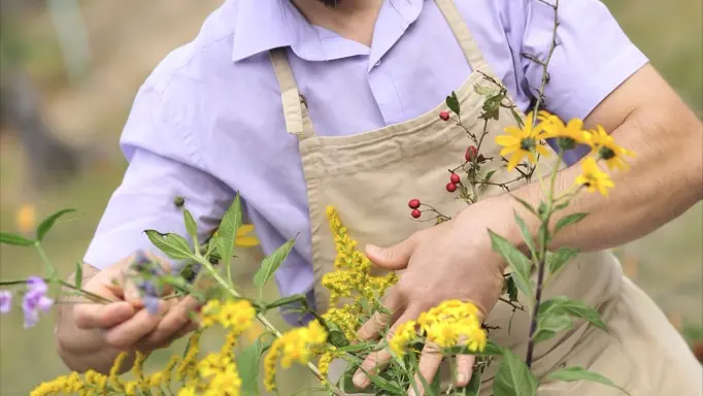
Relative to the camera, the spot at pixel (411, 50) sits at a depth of 1.43 metres.
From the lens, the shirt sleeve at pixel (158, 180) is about 1.40 metres away.
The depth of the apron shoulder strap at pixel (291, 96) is 1.40 metres.
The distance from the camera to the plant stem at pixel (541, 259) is 0.98 metres.
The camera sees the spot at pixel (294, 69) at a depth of 1.42 metres.
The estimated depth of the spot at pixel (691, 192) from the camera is 1.27 metres.
